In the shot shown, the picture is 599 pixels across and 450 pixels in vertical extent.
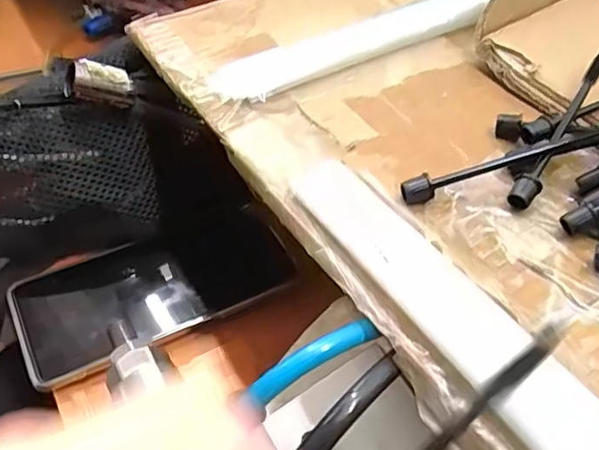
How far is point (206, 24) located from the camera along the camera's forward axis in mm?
343

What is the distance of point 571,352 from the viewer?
0.609 feet

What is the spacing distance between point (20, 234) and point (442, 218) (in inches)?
10.52

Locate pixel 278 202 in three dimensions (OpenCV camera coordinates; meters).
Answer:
(-0.009, -0.010, 0.235)

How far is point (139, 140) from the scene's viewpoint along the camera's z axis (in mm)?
352

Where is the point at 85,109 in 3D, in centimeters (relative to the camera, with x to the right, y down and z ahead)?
(-12.4, -6.7, 33.1)

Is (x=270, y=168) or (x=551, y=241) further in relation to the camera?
(x=270, y=168)

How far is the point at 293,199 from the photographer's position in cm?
23.2

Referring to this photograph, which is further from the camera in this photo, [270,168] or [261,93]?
[261,93]

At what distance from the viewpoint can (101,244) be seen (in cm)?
36.7

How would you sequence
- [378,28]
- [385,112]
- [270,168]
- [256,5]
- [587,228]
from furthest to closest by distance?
1. [256,5]
2. [378,28]
3. [385,112]
4. [270,168]
5. [587,228]

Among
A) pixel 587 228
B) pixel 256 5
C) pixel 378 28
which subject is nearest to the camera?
pixel 587 228

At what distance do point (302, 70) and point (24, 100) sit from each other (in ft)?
0.541

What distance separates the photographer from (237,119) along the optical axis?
0.277 meters

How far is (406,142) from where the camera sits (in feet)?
0.866

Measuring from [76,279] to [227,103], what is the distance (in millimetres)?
166

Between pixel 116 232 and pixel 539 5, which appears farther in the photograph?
pixel 116 232

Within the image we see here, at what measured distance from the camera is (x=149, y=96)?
344 millimetres

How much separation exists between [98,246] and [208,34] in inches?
5.93

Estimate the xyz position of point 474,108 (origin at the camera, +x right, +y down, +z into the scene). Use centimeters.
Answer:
(8.7, -5.8, 28.2)

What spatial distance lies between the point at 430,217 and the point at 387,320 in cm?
5.4

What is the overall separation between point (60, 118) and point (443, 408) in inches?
10.57

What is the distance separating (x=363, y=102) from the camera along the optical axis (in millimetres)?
286
